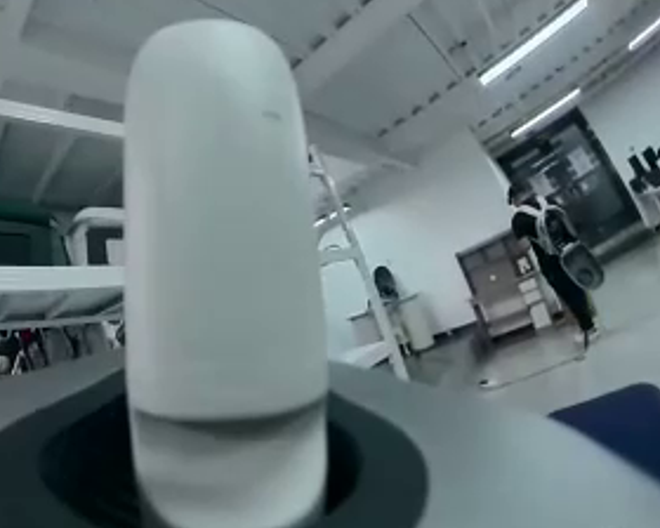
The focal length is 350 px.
[request] Check which of the spot at x=531, y=27 and the spot at x=543, y=111 is farther from the camera. Reply in plain English.
[reply] The spot at x=543, y=111 is the more distant one.
[request] is the spot at x=489, y=232 further away than 2 metres from cam
(yes/no)
[reply] Yes
[request] Checking: how far is the spot at x=225, y=163 from my camera right now? Reply in plain English.
[reply] It's roughly 0.07 metres from the lens.
[request] Would you say the spot at x=22, y=319 sits under 2 metres away from the camera? (yes/no)
[reply] Yes
[request] Which object, the spot at x=491, y=380 or the spot at x=517, y=126, has more distance to the camera? Reply in plain English.
[reply] The spot at x=517, y=126, I'd say.
[request] how far apart the spot at x=517, y=126 and the spot at x=531, y=27
Reply in plain English.
[reply] Roughly 1.58 metres in a straight line.
